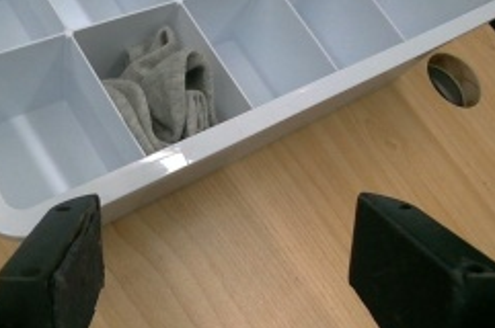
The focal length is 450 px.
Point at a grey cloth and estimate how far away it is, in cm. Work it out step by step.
Pixel: (163, 91)
Edges: (122, 115), (206, 65)
Apparent size = sqrt((206 - 122)^2 + (115 - 65)^2) = 98 px
True size: about 4.4 cm
Depth = focal length * true size / apparent size = 450 * 4.4 / 98 = 20.2 cm
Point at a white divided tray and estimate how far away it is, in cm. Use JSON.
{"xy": [11, 23], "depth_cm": 24.8}
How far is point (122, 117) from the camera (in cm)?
18.7
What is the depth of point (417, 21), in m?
0.30
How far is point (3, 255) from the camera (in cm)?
20.8
